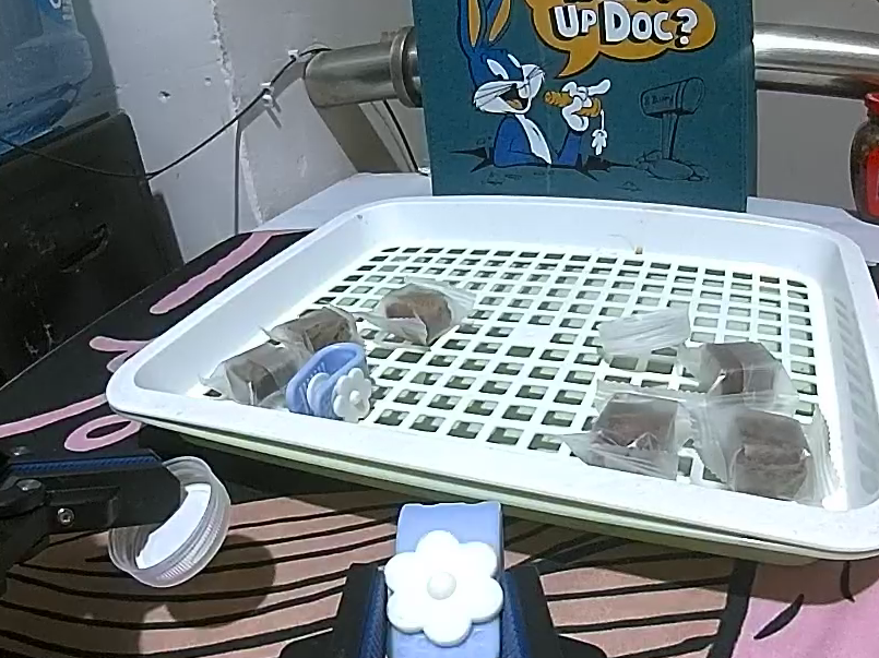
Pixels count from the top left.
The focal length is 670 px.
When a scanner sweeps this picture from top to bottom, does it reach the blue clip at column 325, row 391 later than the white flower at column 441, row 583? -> no
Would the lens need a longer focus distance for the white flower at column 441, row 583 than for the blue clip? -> no
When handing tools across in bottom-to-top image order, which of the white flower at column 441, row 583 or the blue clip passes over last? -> the blue clip
